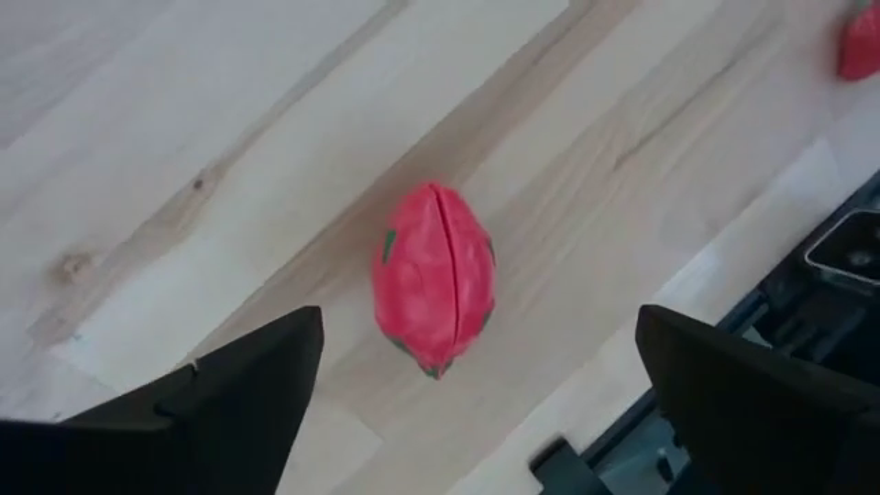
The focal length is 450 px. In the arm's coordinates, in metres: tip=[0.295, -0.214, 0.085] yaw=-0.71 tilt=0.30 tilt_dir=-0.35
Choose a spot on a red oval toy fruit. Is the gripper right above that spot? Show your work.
Red oval toy fruit: at (435, 256)
Where the gripper would land: (439, 279)
Gap right in the image ≈ -0.001 m
Gap up in the image ≈ 0.007 m
Image right, in the arm's axes = (cos(yaw), sin(yaw)) = (cos(-0.71), sin(-0.71)) = (0.758, -0.652)
Image up, in the arm's axes = (-sin(yaw), cos(yaw)) = (0.652, 0.758)
Move = gap right × image right + gap up × image up = -0.001 × (0.758, -0.652) + 0.007 × (0.652, 0.758) = (0.004, 0.006) m
Target = tip + move = (0.295, -0.214) + (0.004, 0.006) = (0.299, -0.208) m
Length of the move = √(0.004² + 0.006²) = 0.007 m
Lined up (within 0.02 m)? 0.007 < 0.02, so yes
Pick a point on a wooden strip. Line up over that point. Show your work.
Wooden strip: at (365, 116)
Where the gripper would land: (439, 279)
Gap right in the image ≈ -0.017 m
Gap up in the image ≈ 0.055 m
Image right, in the arm's axes = (cos(yaw), sin(yaw)) = (cos(-0.71), sin(-0.71)) = (0.758, -0.652)
Image up, in the arm's axes = (-sin(yaw), cos(yaw)) = (0.652, 0.758)
Move = gap right × image right + gap up × image up = -0.017 × (0.758, -0.652) + 0.055 × (0.652, 0.758) = (0.023, 0.053) m
Target = tip + move = (0.295, -0.214) + (0.023, 0.053) = (0.318, -0.161) m
Length of the move = √(0.023² + 0.053²) = 0.058 m
Already lined up (within 0.02 m)? 0.058 ≥ 0.02, so no
